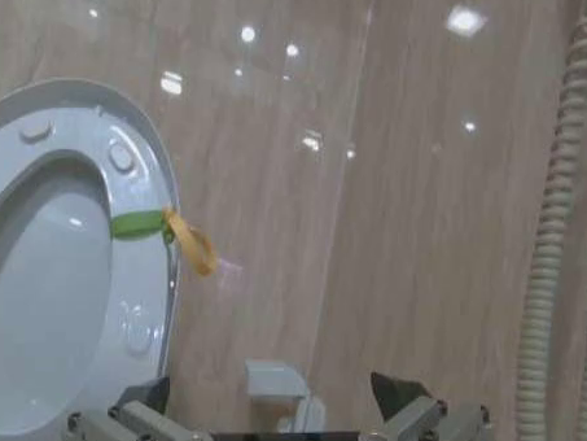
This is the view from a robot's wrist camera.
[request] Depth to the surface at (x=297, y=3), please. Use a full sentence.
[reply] The distance from the camera to the surface at (x=297, y=3) is 1.018 m.
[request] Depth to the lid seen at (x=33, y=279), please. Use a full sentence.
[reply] The distance from the camera to the lid seen at (x=33, y=279) is 0.575 m.
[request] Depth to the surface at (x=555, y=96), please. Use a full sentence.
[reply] The distance from the camera to the surface at (x=555, y=96) is 0.418 m.
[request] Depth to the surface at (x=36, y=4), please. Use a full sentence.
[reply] The distance from the camera to the surface at (x=36, y=4) is 0.876 m.
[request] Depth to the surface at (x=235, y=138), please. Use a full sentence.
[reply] The distance from the camera to the surface at (x=235, y=138) is 0.956 m.
